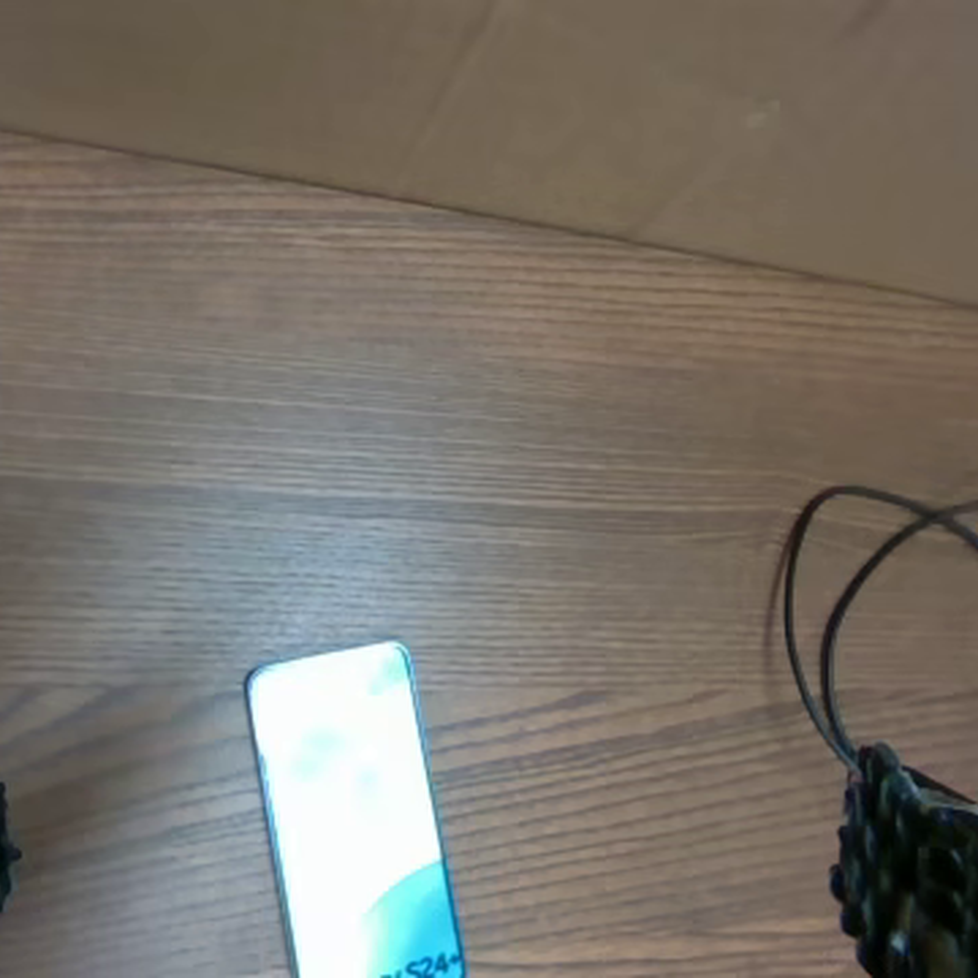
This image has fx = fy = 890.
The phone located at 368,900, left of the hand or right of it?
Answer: Left.
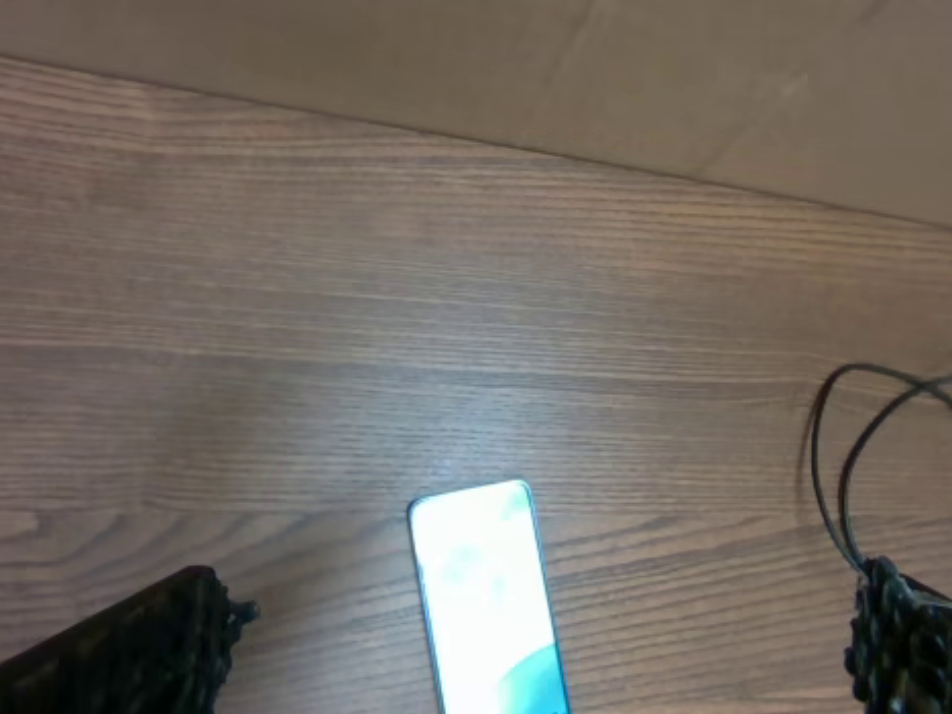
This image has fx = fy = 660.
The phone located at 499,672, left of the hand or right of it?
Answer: Left.
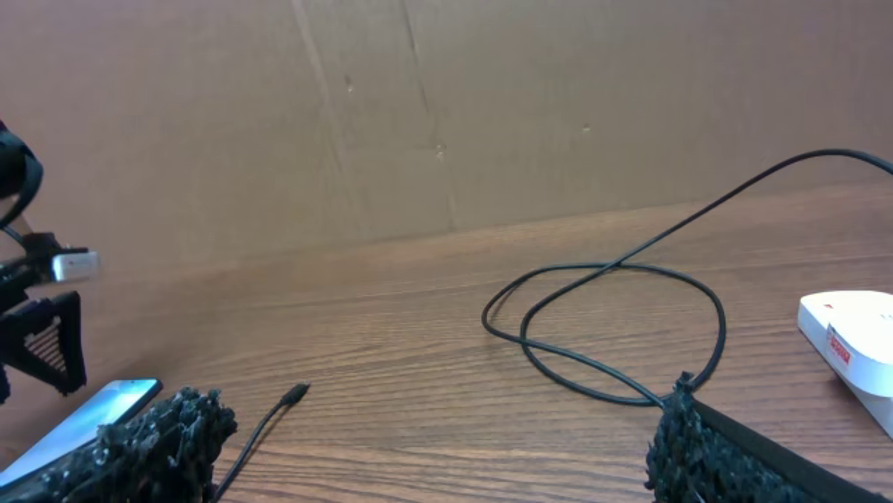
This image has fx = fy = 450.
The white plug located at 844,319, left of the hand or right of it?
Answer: Right.
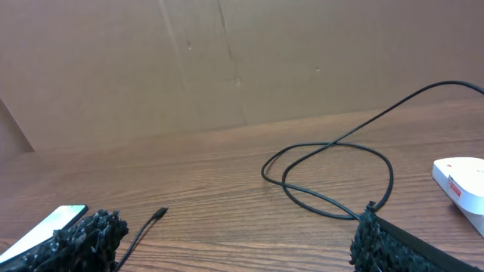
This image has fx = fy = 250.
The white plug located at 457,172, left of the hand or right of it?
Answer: Right.
